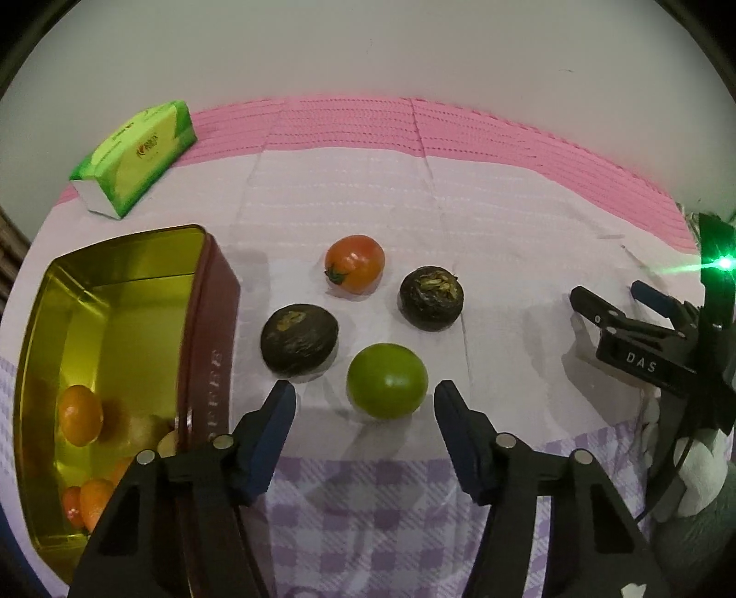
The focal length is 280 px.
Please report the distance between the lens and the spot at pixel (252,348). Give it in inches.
Approx. 5.9 in
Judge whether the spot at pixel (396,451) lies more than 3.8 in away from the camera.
Yes
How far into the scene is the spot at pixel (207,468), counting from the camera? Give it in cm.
Approx. 6.1 cm
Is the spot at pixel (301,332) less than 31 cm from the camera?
Yes
